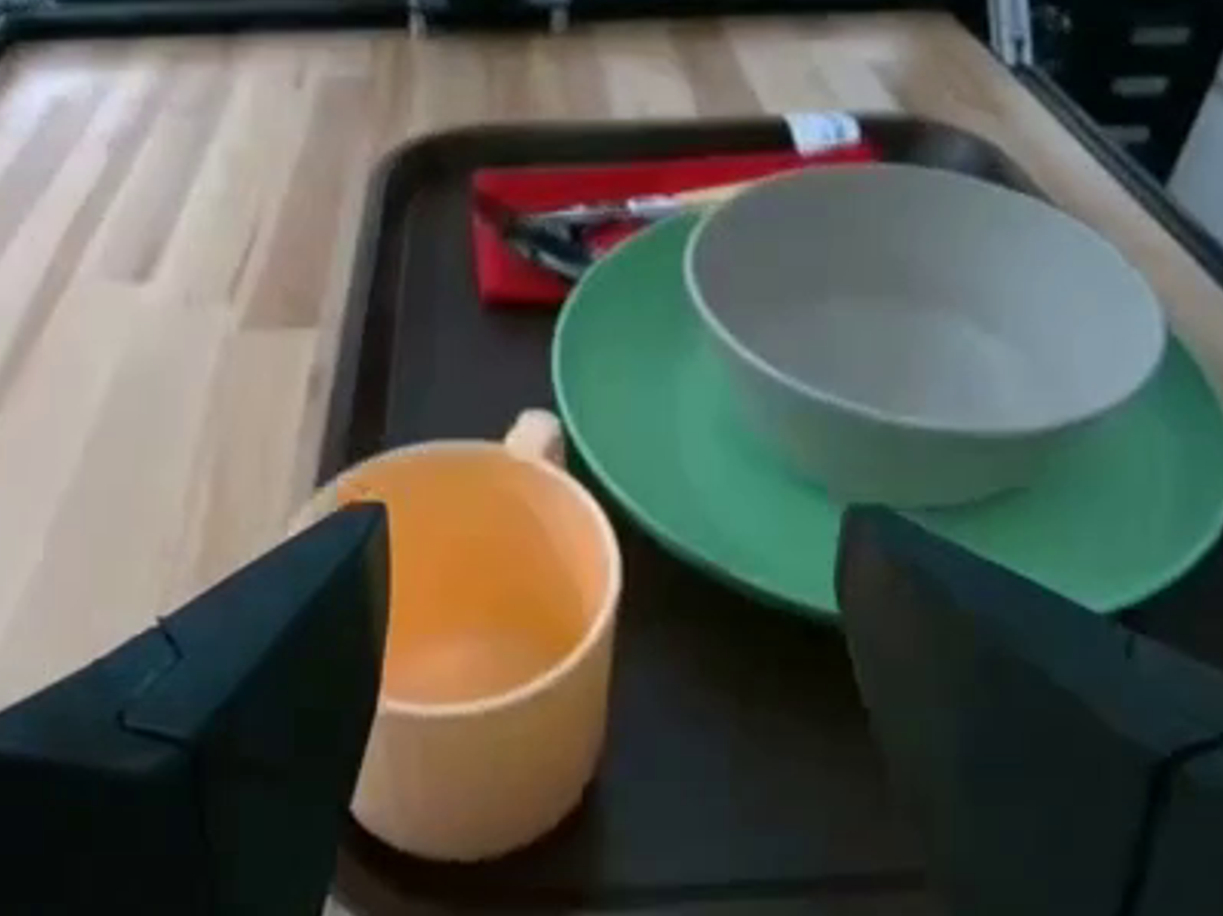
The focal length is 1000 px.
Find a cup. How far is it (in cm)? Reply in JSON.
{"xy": [470, 638], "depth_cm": 32.3}
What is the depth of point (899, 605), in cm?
9.3
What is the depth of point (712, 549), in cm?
34.2
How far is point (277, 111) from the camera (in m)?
0.66
